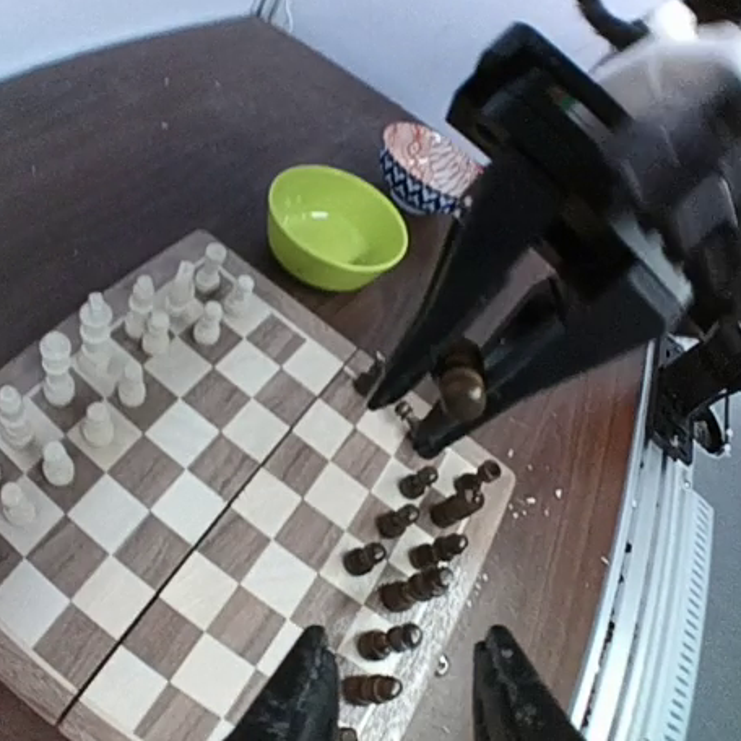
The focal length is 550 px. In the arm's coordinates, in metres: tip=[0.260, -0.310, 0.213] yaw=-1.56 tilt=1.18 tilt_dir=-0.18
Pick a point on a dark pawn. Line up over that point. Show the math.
Dark pawn: pixel (359, 561)
Going straight down, the gripper lands at: (241, 708)
Error right in the picture: about 0.046 m
Error up in the picture: about 0.081 m
Picture right, in the arm's axes = (cos(yaw), sin(yaw)) = (cos(-1.56), sin(-1.56)) = (0.011, -1.000)
Picture up, in the arm's axes = (-sin(yaw), cos(yaw)) = (1.000, 0.011)
Move = error right * picture right + error up * picture up = 0.046 * (0.011, -1.000) + 0.081 * (1.000, 0.011) = (0.082, -0.045) m
New position = tip + move = (0.260, -0.310) + (0.082, -0.045) = (0.342, -0.355) m
Distance to move = sqrt(0.082^2 + (-0.045)^2) = 0.094 m
Lined up already (within 0.02 m)? 0.094 >= 0.02, so no
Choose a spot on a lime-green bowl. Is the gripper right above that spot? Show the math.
Lime-green bowl: pixel (338, 233)
Going straight down, the gripper lands at: (241, 708)
Error right in the picture: about 0.012 m
Error up in the picture: about 0.351 m
Picture right, in the arm's axes = (cos(yaw), sin(yaw)) = (cos(-1.56), sin(-1.56)) = (0.011, -1.000)
Picture up, in the arm's axes = (-sin(yaw), cos(yaw)) = (1.000, 0.011)
Move = error right * picture right + error up * picture up = 0.012 * (0.011, -1.000) + 0.351 * (1.000, 0.011) = (0.351, -0.008) m
New position = tip + move = (0.260, -0.310) + (0.351, -0.008) = (0.611, -0.318) m
Distance to move = sqrt(0.351^2 + (-0.008)^2) = 0.351 m
Lined up (within 0.02 m)? 0.351 >= 0.02, so no
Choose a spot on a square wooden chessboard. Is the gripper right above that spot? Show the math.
Square wooden chessboard: pixel (164, 577)
Going straight down, the gripper lands at: (241, 708)
Error right in the picture: about -0.049 m
Error up in the picture: about 0.054 m
Picture right, in the arm's axes = (cos(yaw), sin(yaw)) = (cos(-1.56), sin(-1.56)) = (0.011, -1.000)
Picture up, in the arm's axes = (-sin(yaw), cos(yaw)) = (1.000, 0.011)
Move = error right * picture right + error up * picture up = -0.049 * (0.011, -1.000) + 0.054 * (1.000, 0.011) = (0.053, 0.050) m
New position = tip + move = (0.260, -0.310) + (0.053, 0.050) = (0.313, -0.260) m
Distance to move = sqrt(0.053^2 + 0.050^2) = 0.073 m
Lined up (within 0.02 m)? 0.073 >= 0.02, so no
